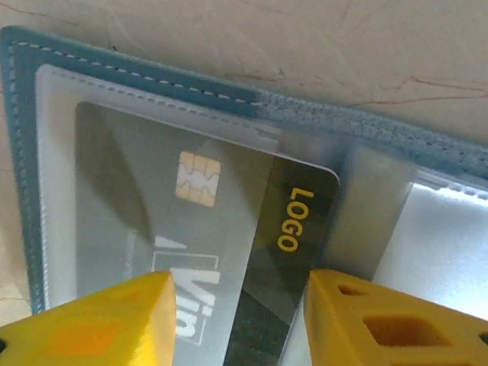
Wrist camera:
the card holder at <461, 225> left/right of gripper: Right
measured fingertip distance to the dark grey credit card at <174, 198>: 2.6cm
Wrist-cam up/down from the gripper axis toward the card holder: Up
